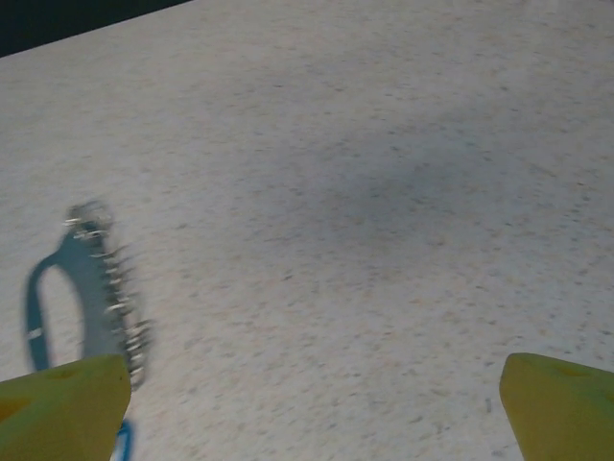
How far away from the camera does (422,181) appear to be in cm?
28.8

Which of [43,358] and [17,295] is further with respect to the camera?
[17,295]

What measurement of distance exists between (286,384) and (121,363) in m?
0.17

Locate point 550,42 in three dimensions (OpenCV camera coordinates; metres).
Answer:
(0.205, -0.162, 0.315)

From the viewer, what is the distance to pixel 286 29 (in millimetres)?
379

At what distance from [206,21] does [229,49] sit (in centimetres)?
5.7

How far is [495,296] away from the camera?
24.7 cm

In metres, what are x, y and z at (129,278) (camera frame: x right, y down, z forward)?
(-0.145, 0.035, 0.302)

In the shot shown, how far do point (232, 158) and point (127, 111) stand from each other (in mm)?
138

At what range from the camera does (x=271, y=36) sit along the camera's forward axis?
379 mm

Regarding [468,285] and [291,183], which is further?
[291,183]

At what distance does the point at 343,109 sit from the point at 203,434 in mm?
274

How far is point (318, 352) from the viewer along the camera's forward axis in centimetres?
25.4

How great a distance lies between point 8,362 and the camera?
29.3 centimetres

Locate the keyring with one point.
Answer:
[82,298]

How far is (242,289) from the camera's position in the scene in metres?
0.28

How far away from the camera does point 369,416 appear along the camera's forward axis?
0.766 ft

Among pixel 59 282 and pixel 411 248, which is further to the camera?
pixel 59 282
